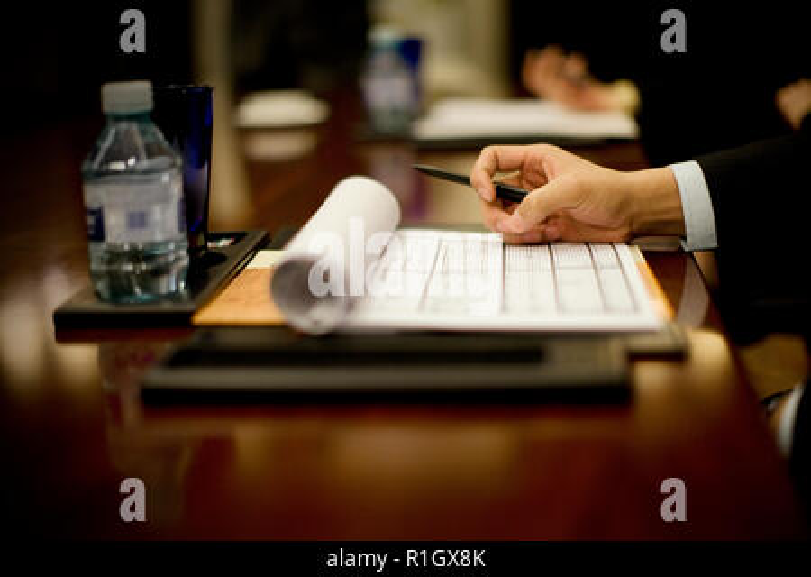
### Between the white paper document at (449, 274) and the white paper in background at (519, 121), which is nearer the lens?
the white paper document

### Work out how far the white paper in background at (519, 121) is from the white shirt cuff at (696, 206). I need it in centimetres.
~72.4 centimeters

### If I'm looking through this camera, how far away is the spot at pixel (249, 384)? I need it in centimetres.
~79.6 centimeters

